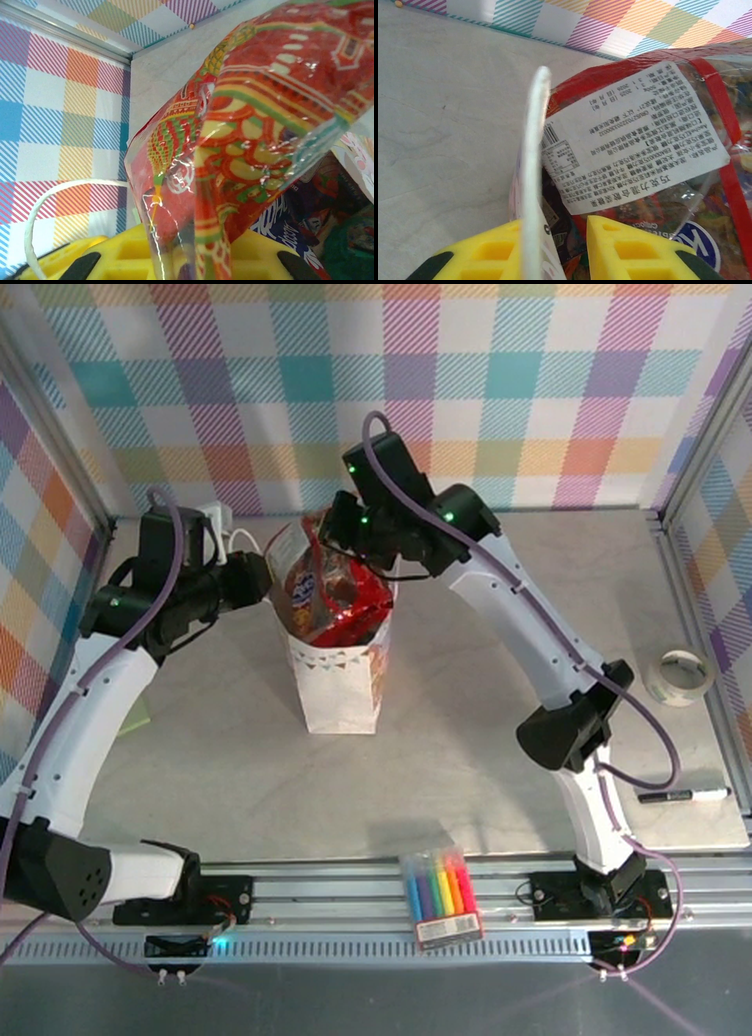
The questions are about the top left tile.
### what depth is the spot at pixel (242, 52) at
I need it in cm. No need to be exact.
7 centimetres.

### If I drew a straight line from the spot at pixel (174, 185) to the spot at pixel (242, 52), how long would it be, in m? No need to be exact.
0.04 metres.

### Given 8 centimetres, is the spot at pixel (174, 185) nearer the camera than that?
Yep.

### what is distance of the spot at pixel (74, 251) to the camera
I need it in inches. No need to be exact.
7 inches.

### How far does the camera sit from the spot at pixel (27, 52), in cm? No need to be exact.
53 centimetres.

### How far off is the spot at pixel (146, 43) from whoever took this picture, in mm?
653 millimetres.

